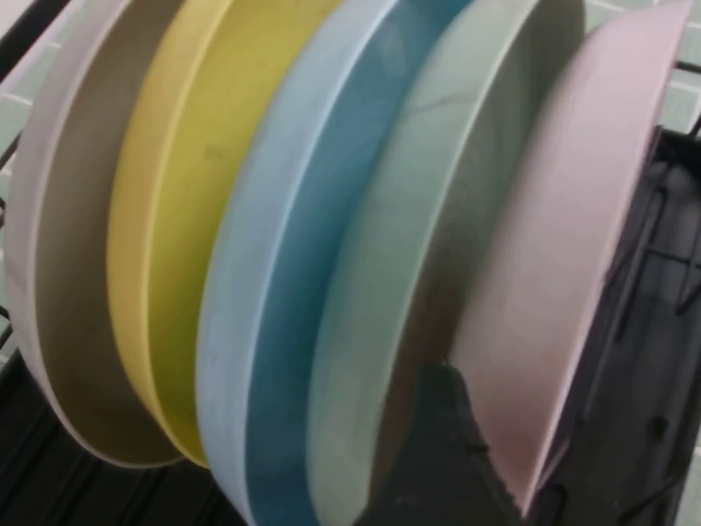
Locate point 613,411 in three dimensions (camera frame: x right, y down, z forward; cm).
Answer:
(11.3, 5.9, 28.0)

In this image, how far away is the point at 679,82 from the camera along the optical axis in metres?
0.36

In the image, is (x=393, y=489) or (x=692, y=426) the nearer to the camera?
(x=393, y=489)

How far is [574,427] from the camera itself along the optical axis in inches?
11.09

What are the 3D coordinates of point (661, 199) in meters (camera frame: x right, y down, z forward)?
(0.154, -0.035, 0.325)

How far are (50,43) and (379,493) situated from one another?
51.7 cm

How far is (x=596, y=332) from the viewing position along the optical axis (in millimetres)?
298

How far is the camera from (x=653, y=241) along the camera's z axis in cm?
31.6

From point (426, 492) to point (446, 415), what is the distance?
0.02 meters

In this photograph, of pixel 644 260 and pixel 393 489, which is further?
pixel 644 260

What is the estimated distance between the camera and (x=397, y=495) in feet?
0.23

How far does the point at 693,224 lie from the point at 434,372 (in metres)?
0.26

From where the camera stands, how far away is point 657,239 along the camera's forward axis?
0.32 m

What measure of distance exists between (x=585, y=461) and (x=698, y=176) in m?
0.16

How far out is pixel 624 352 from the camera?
29.2 cm

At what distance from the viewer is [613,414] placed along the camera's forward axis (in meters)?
0.28

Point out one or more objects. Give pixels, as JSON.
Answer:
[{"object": "mint-green plate", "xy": [438, 219]}, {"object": "beige plate", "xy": [66, 219]}, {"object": "yellow plate", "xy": [176, 219]}, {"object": "blue plate", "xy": [297, 275]}]
